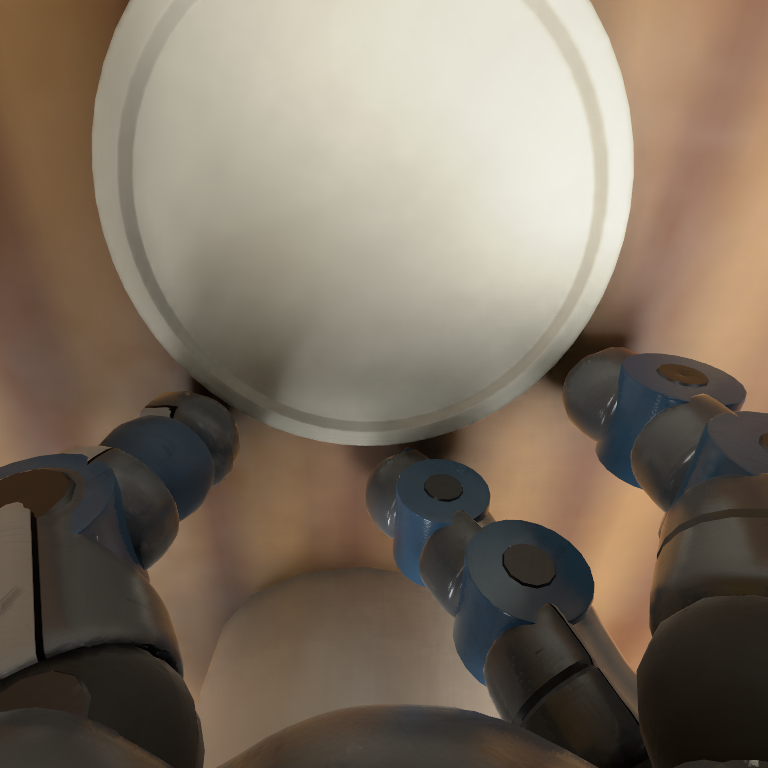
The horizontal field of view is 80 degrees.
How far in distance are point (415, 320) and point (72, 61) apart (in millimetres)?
80

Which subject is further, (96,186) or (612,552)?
(612,552)

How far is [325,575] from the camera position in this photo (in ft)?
0.493

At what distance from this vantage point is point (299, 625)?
5.34 inches

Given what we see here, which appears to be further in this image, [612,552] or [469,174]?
[612,552]

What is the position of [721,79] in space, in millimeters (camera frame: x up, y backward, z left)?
(57, -85, -63)

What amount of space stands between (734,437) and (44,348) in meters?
0.145

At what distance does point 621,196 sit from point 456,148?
3.3 cm

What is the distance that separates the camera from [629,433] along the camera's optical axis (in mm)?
89

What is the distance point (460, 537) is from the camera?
0.091m

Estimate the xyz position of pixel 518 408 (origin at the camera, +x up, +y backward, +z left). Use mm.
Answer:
(-6, -121, -36)

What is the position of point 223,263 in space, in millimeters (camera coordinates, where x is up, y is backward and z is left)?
(25, -95, 33)

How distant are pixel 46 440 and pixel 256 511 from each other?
6.1 centimetres

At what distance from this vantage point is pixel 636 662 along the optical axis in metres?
0.178

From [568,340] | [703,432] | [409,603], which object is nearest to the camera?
[703,432]

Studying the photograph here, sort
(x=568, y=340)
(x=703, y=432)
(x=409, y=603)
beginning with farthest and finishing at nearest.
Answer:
1. (x=409, y=603)
2. (x=568, y=340)
3. (x=703, y=432)

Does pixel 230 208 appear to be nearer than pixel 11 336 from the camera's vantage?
Yes

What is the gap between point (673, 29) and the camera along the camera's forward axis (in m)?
0.081

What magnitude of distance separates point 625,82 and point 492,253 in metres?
0.038

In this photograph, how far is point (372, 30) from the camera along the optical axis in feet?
0.249

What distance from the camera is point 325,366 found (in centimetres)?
10.7

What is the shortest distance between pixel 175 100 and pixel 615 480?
0.140 m

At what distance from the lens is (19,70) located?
0.085 metres
